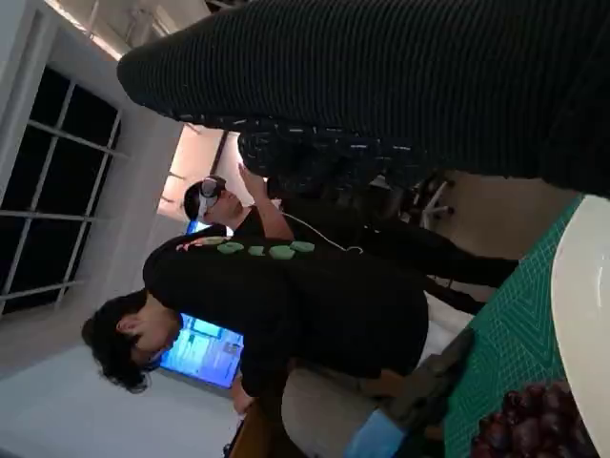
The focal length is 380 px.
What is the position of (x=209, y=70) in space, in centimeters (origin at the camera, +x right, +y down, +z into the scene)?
(-2.1, -3.6, 8.7)

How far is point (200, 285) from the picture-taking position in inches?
29.26

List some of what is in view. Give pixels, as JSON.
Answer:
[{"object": "grapes", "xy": [529, 421]}]

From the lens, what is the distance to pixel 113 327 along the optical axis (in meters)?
0.84

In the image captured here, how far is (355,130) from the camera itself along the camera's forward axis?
0.08 meters

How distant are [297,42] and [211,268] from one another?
27.76 inches

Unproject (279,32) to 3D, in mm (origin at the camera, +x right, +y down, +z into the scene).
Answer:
(-5, -40, 79)

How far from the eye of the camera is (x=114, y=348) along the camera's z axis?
835 millimetres

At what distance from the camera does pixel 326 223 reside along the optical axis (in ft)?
3.78

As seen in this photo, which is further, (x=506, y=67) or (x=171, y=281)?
(x=171, y=281)

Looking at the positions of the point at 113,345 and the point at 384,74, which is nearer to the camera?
the point at 384,74

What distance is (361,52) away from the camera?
73mm

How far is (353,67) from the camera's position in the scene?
7.4cm

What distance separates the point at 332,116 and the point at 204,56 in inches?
1.30

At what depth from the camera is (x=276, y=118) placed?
3.37 inches

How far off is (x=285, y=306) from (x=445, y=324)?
0.32m

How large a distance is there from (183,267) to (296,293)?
0.775ft
